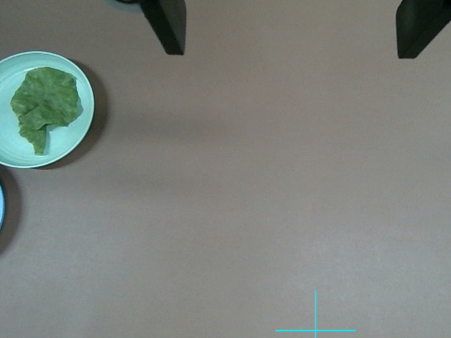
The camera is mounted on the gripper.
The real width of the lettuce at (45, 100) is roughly 123 millimetres.
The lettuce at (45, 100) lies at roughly 592 millimetres from the camera.
